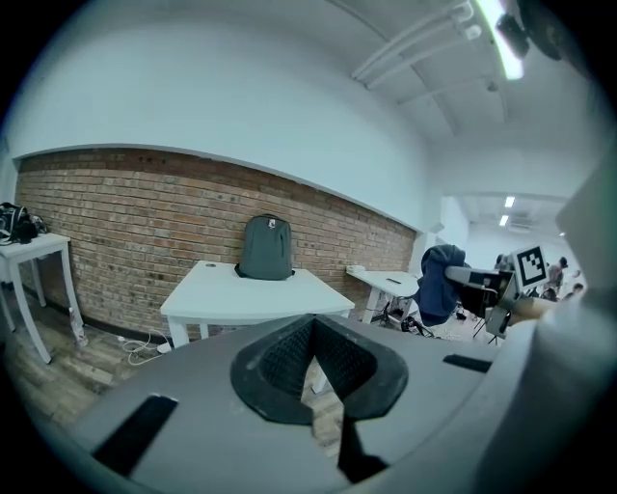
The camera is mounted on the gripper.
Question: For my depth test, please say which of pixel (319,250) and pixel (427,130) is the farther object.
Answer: pixel (427,130)

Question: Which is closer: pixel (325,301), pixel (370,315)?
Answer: pixel (325,301)

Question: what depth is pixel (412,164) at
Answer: approx. 1.6m

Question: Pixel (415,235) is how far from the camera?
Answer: approx. 2.1m

